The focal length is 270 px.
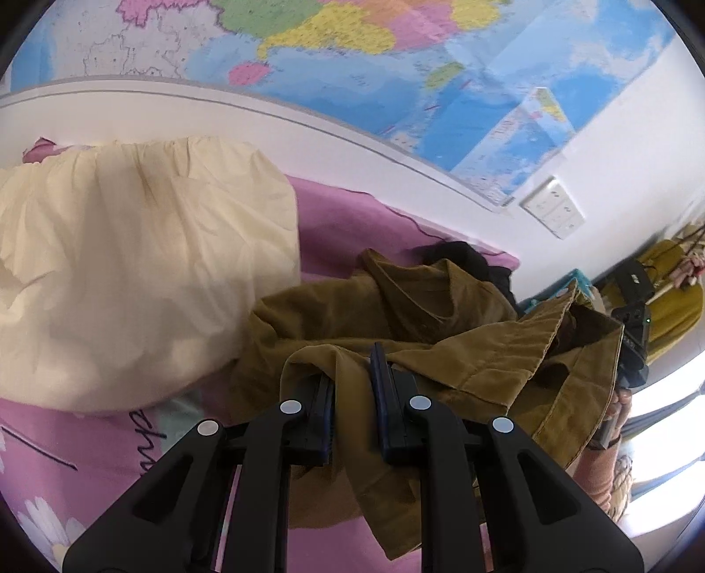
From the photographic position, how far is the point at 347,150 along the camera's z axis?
0.268 m

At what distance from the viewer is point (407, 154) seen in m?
0.285

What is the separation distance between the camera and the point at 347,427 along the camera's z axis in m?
0.082

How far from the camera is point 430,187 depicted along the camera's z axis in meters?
0.337

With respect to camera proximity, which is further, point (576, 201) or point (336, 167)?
point (576, 201)

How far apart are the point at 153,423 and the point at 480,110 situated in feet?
1.456

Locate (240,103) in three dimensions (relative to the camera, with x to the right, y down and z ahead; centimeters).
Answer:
(-10.1, -17.0, 19.2)

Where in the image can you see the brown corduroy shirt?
(441, 335)

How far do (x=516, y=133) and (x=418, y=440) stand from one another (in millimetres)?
361

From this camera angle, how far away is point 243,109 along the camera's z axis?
0.655 ft

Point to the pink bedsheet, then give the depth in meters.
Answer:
(344, 221), 0.324 meters

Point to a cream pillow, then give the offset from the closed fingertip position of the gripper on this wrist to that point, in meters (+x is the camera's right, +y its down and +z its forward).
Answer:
[132, 265], offset (-0.125, -0.048, -0.011)

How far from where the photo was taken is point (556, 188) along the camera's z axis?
0.350 metres

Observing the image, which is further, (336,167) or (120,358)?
(336,167)

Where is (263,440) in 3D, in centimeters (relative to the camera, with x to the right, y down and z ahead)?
(-2.3, 3.9, 6.0)

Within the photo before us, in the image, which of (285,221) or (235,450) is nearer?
(235,450)

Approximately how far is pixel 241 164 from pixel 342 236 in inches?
6.61

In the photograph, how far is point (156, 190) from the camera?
0.134m

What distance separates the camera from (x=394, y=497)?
0.241ft

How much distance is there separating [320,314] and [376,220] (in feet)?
0.550
